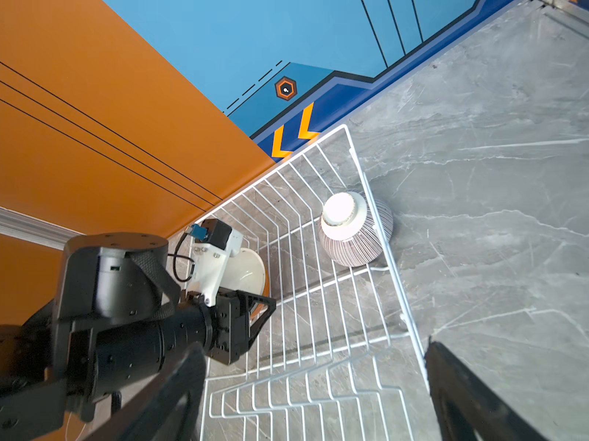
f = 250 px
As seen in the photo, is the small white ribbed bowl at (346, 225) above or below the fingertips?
The small white ribbed bowl at (346, 225) appears above the fingertips in the photo.
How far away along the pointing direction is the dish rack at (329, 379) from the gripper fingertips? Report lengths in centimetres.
13.7 centimetres.
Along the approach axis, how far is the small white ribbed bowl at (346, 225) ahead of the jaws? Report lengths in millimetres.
219 millimetres in the pointing direction.
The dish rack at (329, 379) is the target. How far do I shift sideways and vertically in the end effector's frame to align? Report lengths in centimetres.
To line the gripper up with the dish rack at (329, 379) in its own frame, it should move 2.1 centimetres to the right and 24.1 centimetres down.
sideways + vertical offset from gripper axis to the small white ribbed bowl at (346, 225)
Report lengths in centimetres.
You'd move 4.4 centimetres to the right and 7.0 centimetres down.
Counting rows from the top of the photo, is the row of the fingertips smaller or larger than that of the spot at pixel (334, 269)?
The row number is larger for the fingertips.
